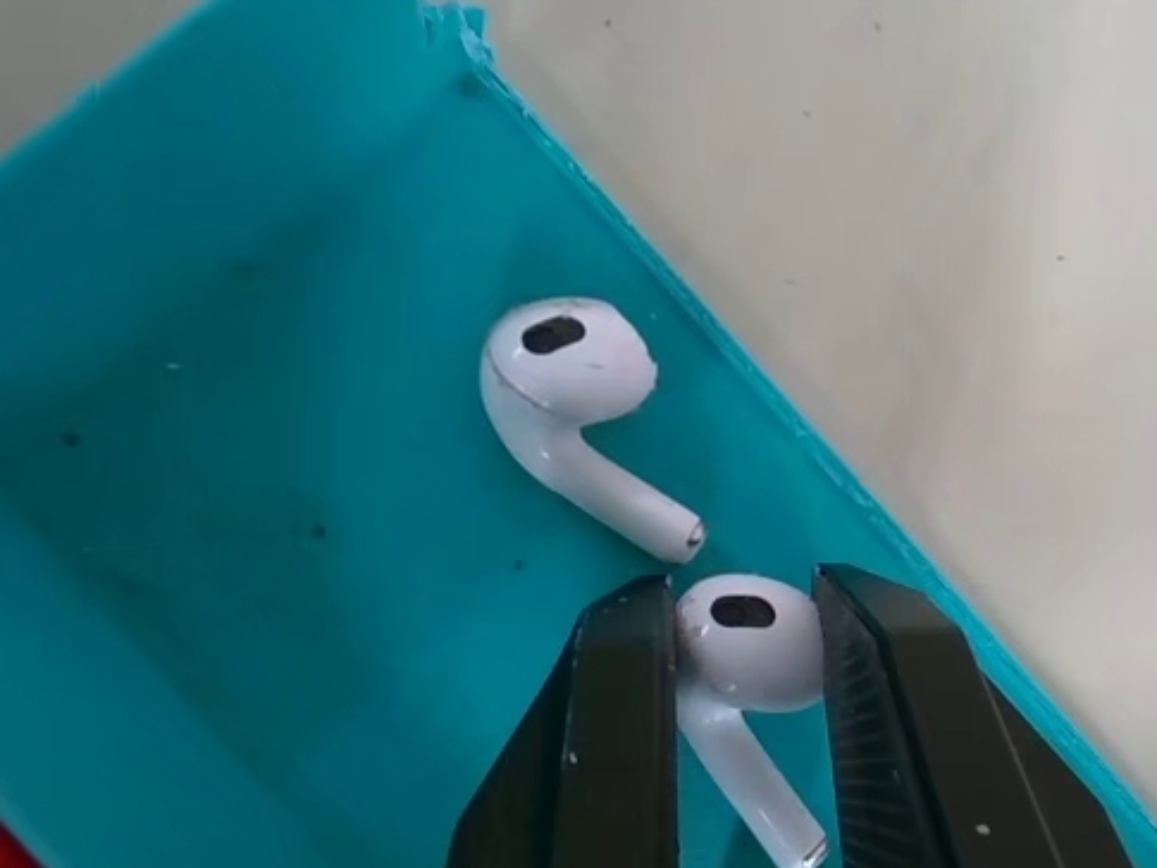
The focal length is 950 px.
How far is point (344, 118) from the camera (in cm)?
9.6
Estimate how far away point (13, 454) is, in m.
0.095
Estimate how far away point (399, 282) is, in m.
0.104
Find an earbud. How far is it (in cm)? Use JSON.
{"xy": [750, 635], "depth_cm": 9.5}
